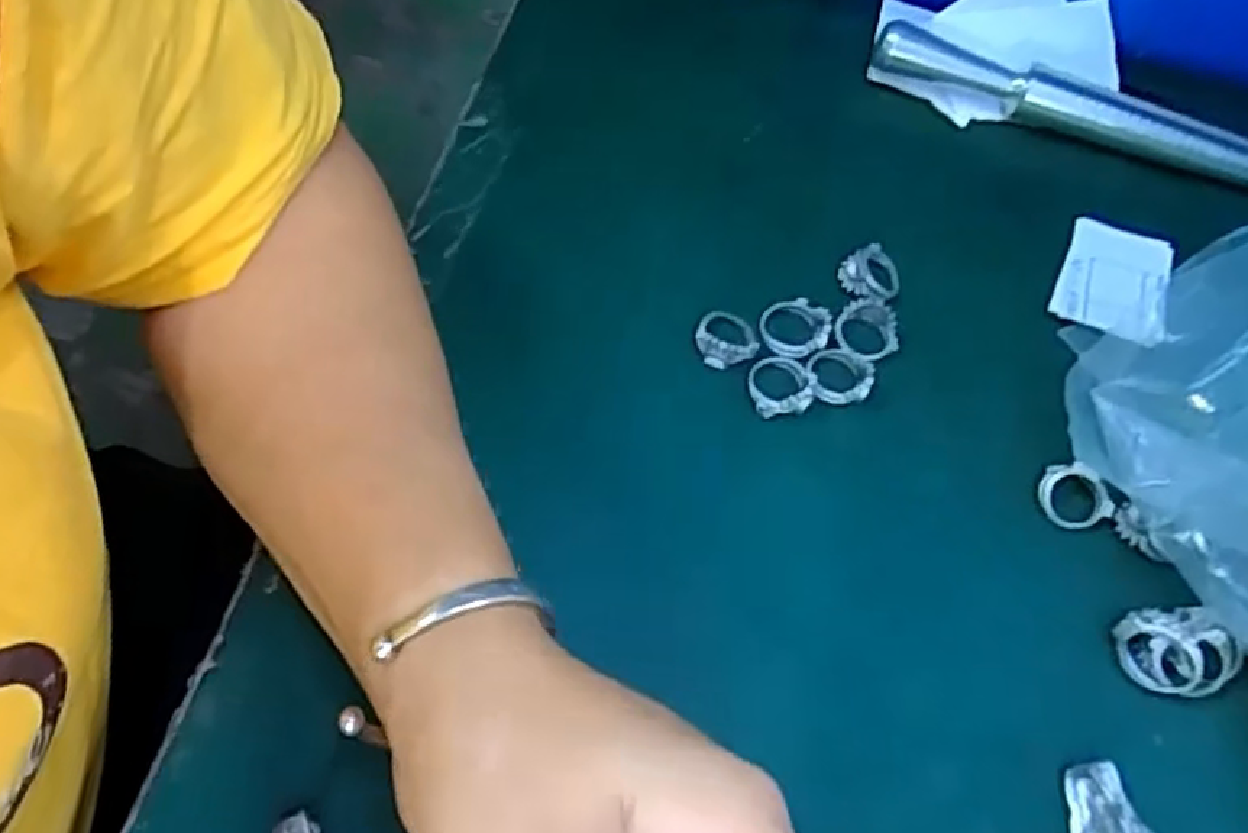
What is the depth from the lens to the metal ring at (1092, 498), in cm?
32.2
